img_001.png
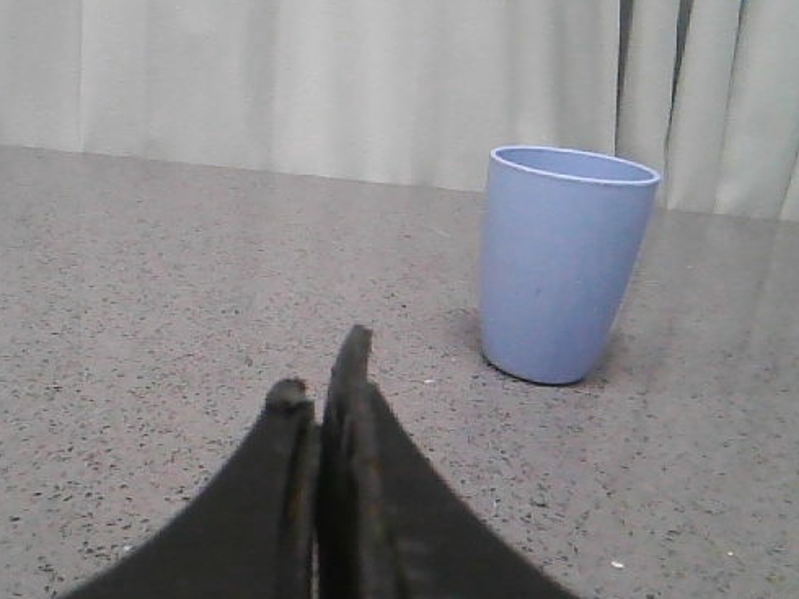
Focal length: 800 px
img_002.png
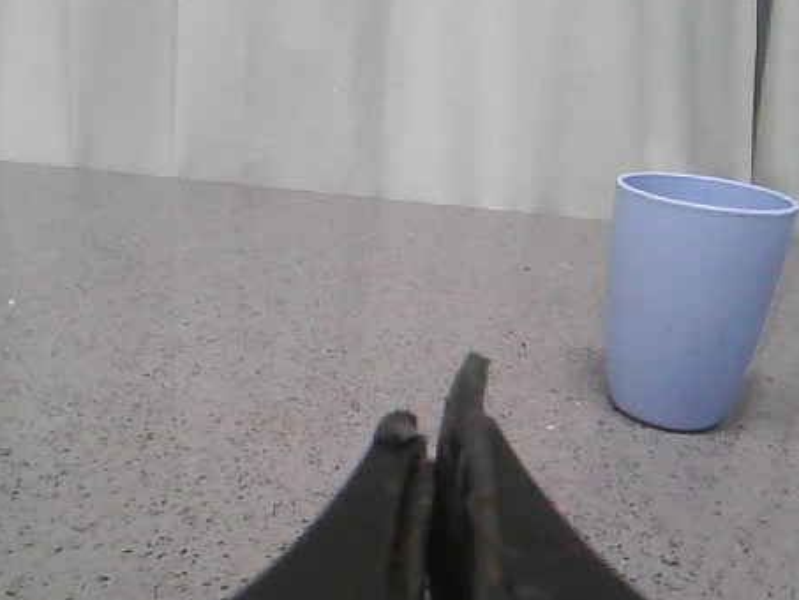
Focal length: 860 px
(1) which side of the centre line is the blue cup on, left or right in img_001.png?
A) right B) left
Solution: A) right
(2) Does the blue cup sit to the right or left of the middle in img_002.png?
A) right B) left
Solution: A) right
